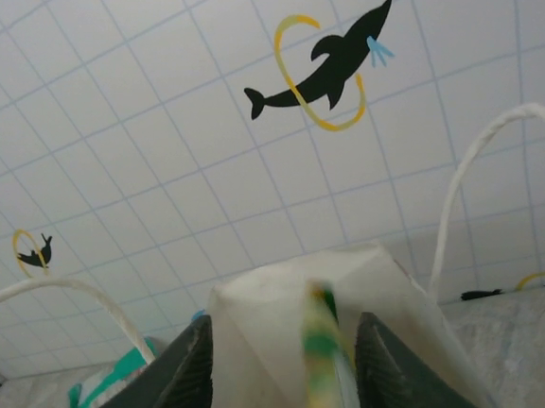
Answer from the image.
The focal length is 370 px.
Work out how far the spot at (x=13, y=80) is from the camera's viewpoint. Report lengths in cm. Reply in plain English.
=> The spot at (x=13, y=80) lies at roughly 44.7 centimetres from the camera.
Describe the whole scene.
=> Two dark gripper fingers hold a blurry green and yellow item in front of an open, pale bag with curved white handles. Behind it is a white tiled wall decorated with dark dolphin shapes and yellow loops. Part of another bag with something green in it shows at the lower left.
Which has the larger depth value, the dolphin sticker at (x=325, y=62) or the tiled wall at (x=161, y=113)? Reply in plain English.
=> Looking at the dolphin sticker at (x=325, y=62) and the tiled wall at (x=161, y=113), the one further back is the tiled wall.
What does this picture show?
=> A gripper holds a green and yellow item at a pale open bag, with a white tiled wall decorated with dolphins behind.
Depth check: which is nearer the camera, the spot at (x=125, y=323) or the spot at (x=40, y=73)? Reply in plain English.
=> Comparing the spot at (x=125, y=323) and the spot at (x=40, y=73), the smaller distance from the camera belongs to the spot at (x=40, y=73).
Measure the straight-line distance from the tiled wall at (x=161, y=113) to the spot at (x=413, y=399). Report lengths in cm. Reply in plain English.
=> The distance of the tiled wall at (x=161, y=113) from the spot at (x=413, y=399) is about 43.1 centimetres.
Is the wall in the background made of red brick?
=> No, it is covered in white tiles.
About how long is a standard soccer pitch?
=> About 105 metres
